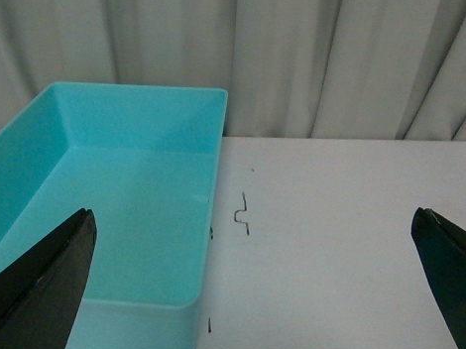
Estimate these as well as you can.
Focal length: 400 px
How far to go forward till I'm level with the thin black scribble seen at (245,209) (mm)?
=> 281 millimeters
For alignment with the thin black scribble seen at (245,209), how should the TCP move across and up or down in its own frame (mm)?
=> 30 millimeters to the right, 249 millimeters down
